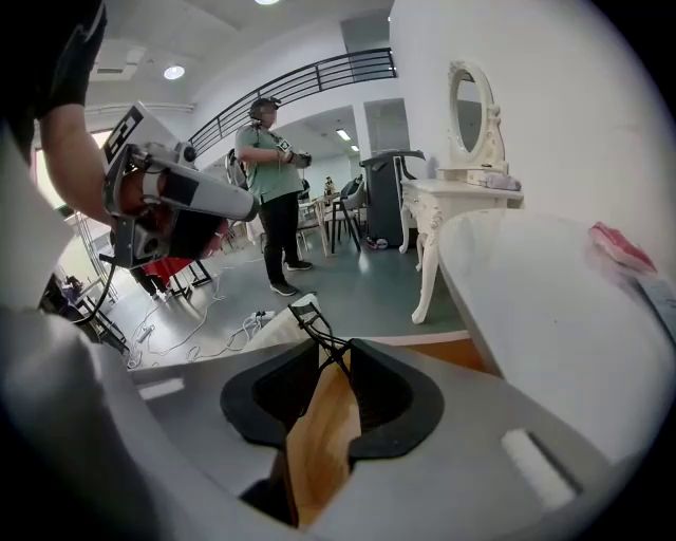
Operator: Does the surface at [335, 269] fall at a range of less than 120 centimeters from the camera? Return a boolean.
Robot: false
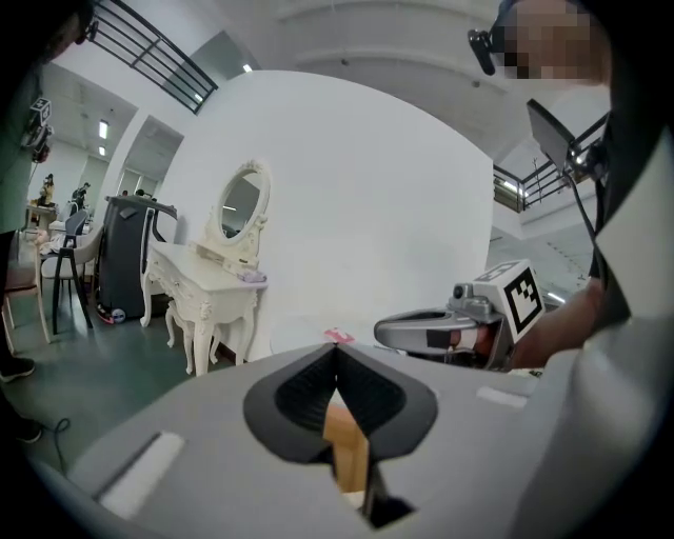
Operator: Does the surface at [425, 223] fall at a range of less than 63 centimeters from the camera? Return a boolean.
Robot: false
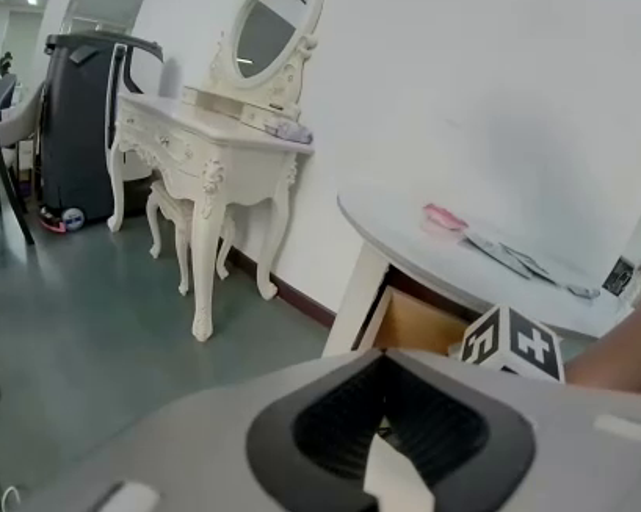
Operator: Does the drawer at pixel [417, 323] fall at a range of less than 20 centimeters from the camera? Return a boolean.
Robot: false
